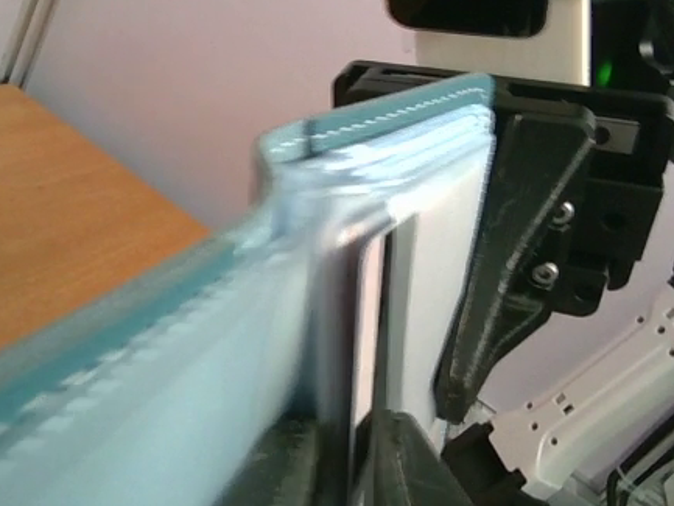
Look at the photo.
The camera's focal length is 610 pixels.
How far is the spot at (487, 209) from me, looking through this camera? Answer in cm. 14.2 cm
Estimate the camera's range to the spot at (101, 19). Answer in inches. 31.9 in
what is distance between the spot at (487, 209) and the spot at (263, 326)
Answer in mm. 78 mm
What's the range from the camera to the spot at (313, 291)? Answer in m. 0.085 m
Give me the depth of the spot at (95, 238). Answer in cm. 66.6 cm
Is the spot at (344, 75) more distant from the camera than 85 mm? yes
